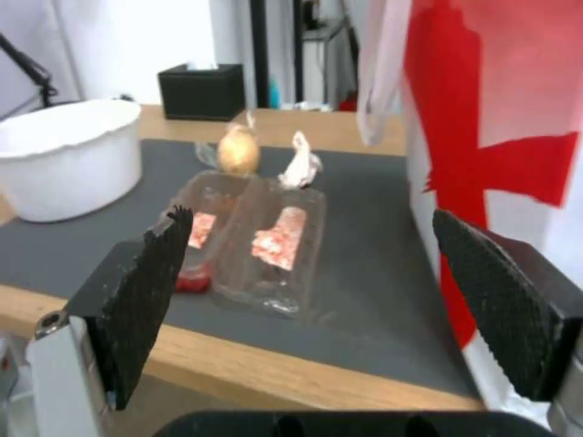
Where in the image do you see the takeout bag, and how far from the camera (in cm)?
(504,133), 18.1 cm

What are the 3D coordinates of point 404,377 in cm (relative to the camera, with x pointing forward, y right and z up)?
(26.1, 10.0, -10.7)

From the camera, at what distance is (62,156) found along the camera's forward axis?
40.9cm

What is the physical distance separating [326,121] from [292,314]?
53.3cm

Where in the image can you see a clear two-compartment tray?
(255, 233)

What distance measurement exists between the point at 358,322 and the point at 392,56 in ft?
0.63

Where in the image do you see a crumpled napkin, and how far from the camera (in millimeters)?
[300,164], 498 millimeters

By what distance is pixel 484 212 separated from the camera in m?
0.20

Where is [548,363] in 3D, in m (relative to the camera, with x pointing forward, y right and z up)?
(0.073, 0.064, -0.028)

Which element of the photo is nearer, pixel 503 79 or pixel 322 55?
pixel 503 79

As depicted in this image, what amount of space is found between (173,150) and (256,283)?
41.7 cm

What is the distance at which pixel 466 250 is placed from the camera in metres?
0.11

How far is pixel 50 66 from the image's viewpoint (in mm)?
975

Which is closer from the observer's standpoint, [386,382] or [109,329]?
[109,329]

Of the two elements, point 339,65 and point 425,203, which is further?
point 339,65

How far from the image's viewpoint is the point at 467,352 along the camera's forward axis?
0.24 meters

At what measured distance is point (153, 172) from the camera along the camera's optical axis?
1.884 feet

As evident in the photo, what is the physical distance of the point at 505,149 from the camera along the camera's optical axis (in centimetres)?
18.2

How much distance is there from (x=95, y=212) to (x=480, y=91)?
525 mm

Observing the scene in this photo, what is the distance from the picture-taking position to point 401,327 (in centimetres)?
29.9
